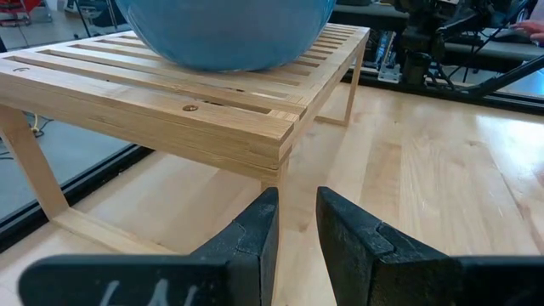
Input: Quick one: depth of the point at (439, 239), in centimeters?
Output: From the viewpoint of this photo, the point at (439, 239) is 29.1 centimeters away.
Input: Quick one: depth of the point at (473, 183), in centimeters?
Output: From the viewpoint of this photo, the point at (473, 183) is 37.8 centimeters away.
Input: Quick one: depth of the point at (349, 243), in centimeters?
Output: From the viewpoint of this photo, the point at (349, 243) is 7.2 centimeters away.
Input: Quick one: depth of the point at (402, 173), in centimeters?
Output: From the viewpoint of this photo, the point at (402, 173) is 38.9 centimeters away.
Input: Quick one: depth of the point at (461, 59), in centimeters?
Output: From the viewpoint of this photo, the point at (461, 59) is 88.2 centimeters away.
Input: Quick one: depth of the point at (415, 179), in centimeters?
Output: From the viewpoint of this photo, the point at (415, 179) is 37.9 centimeters away.
